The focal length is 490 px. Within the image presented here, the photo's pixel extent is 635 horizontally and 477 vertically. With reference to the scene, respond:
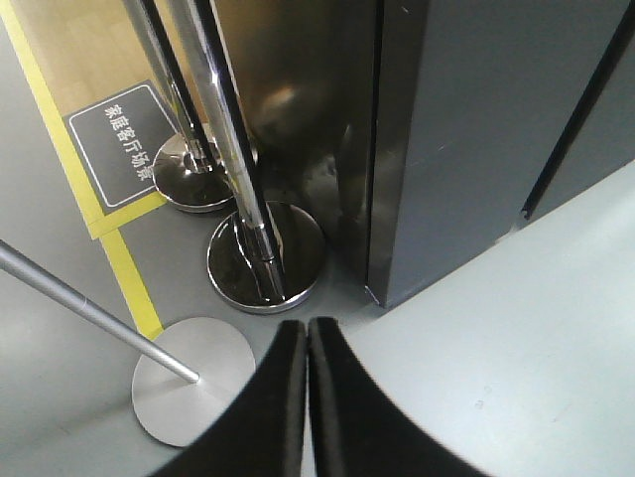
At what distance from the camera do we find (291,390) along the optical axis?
8.1 cm

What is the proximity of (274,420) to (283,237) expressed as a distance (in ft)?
3.739

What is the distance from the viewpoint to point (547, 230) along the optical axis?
120.3cm

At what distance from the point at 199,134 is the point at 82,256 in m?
0.448

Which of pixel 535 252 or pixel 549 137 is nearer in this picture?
pixel 549 137

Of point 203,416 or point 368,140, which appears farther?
point 203,416

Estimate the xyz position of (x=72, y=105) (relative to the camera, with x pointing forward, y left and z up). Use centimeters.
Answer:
(155.8, 73.1, 35.4)

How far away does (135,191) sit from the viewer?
138.1 cm

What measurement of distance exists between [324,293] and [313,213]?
20.3 cm

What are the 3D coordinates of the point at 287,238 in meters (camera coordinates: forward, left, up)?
(1.208, 0.043, -0.049)

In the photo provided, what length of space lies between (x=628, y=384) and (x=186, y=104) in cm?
112.5

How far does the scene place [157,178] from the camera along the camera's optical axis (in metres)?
1.346

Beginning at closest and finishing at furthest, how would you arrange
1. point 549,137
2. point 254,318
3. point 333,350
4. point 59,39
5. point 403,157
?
point 333,350, point 403,157, point 549,137, point 254,318, point 59,39

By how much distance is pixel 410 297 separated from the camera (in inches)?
45.31

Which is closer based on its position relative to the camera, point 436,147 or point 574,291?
point 436,147

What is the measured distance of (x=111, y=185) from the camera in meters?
1.400

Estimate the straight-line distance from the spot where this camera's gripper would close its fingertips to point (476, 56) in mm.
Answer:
535

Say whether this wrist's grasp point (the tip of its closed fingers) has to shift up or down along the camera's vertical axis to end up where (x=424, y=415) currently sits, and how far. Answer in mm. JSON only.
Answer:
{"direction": "down", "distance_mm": 382}

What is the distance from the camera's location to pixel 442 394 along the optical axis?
104.3 cm

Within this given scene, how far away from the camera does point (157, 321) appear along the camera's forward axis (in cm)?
119.1

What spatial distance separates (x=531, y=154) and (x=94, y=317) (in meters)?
0.750

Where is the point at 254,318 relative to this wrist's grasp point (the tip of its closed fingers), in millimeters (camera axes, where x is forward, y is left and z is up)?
(1055, 121, -211)

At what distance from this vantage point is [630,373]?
3.355ft

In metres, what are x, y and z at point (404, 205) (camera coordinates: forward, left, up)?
(0.748, -0.152, 0.020)

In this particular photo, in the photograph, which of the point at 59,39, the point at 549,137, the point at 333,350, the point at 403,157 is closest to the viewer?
the point at 333,350

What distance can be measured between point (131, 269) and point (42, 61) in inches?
35.20

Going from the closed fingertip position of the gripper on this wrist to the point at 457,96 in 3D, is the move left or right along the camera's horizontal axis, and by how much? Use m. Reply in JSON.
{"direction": "right", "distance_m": 0.190}
